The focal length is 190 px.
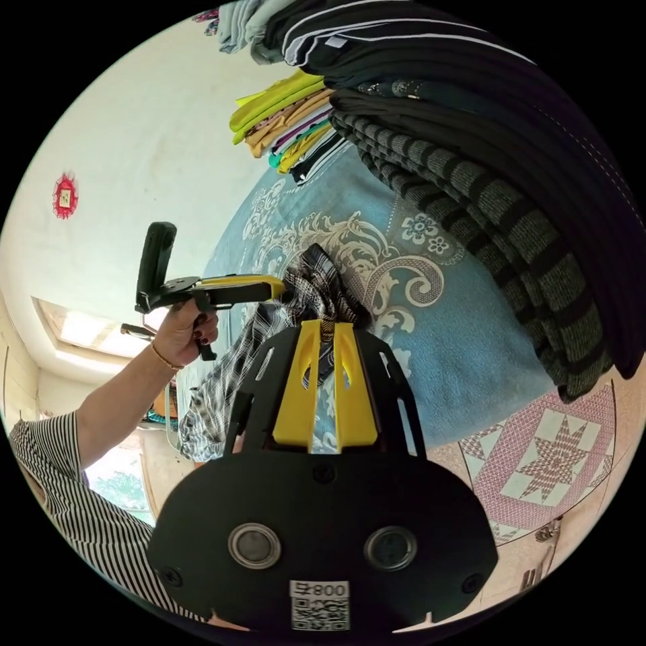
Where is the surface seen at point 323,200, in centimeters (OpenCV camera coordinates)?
(-0.5, -24.4, 31.1)

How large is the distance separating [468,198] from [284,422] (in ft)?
0.54

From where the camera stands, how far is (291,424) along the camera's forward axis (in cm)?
6.3

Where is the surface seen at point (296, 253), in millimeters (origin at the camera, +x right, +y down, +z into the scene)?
(-54, -139, 330)

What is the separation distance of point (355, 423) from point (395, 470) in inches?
0.92

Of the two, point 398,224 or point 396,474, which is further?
point 398,224

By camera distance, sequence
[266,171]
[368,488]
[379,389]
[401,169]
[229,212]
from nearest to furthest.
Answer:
[368,488]
[379,389]
[401,169]
[266,171]
[229,212]

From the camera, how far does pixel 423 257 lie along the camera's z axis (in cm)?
16.8

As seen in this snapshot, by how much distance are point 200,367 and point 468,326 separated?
0.89 meters

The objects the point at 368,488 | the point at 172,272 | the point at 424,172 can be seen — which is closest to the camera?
the point at 368,488

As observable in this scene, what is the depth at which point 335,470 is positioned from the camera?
0.04 m

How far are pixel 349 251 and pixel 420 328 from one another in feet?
0.47

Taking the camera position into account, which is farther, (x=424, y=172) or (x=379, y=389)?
(x=424, y=172)

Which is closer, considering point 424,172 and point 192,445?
point 424,172

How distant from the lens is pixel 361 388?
0.252 ft

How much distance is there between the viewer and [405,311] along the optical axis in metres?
0.17

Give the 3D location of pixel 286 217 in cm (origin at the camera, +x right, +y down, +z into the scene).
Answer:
(-9.1, -26.1, 39.6)

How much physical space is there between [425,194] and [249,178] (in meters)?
0.93

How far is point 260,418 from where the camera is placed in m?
0.06

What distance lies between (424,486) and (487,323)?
136mm

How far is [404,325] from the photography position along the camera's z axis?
17.0 cm

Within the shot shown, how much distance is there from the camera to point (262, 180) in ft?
2.18

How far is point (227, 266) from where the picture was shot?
669 mm
